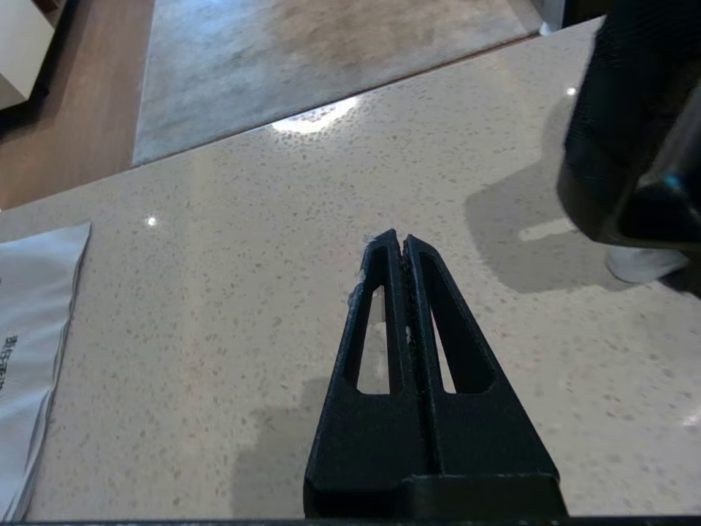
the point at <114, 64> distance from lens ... 231cm
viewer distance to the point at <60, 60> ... 247cm
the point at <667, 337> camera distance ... 21cm
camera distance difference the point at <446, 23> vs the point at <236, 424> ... 155cm
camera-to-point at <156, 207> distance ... 34cm
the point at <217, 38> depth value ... 218cm
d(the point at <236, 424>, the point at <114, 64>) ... 257cm
